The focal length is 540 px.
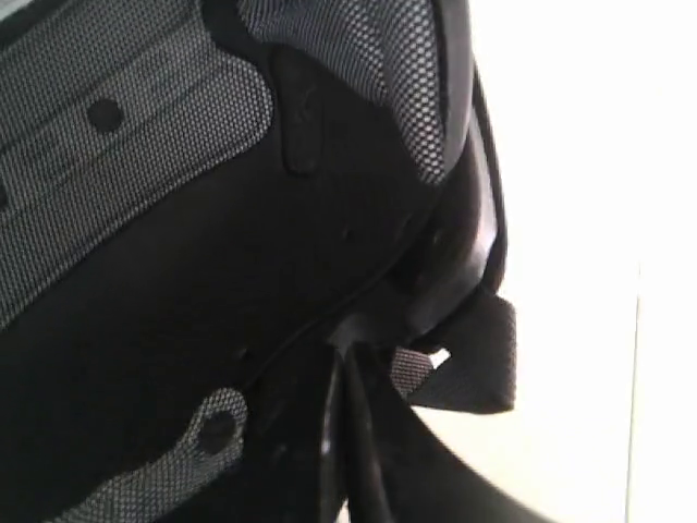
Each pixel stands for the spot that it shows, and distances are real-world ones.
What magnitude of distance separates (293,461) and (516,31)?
0.355 meters

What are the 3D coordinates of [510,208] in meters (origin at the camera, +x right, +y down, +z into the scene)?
(0.109, -0.020, 0.359)

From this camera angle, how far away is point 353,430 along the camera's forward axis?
0.090m

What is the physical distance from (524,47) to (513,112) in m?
0.046

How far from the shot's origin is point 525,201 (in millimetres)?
367

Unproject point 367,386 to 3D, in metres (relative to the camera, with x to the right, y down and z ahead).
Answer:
(0.004, 0.026, 0.095)

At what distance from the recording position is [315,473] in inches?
2.76

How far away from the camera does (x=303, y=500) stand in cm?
6.3

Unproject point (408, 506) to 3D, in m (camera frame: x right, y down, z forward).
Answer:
(0.007, 0.030, 0.062)

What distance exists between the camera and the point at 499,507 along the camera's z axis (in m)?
0.061

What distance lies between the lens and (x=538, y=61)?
0.372 m

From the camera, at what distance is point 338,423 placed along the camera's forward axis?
0.299ft

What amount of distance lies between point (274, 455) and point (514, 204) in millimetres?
317

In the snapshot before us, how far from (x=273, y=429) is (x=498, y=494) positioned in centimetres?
3.4

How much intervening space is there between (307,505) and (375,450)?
16mm

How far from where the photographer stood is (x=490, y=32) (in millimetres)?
350

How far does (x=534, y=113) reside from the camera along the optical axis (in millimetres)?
369
